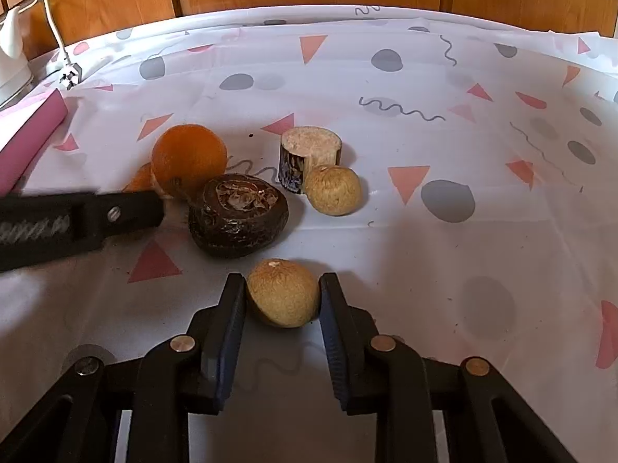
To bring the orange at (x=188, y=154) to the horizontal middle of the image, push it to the right.
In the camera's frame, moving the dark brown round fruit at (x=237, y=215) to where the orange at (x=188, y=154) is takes 27 mm left, 29 mm up and 19 mm forward.
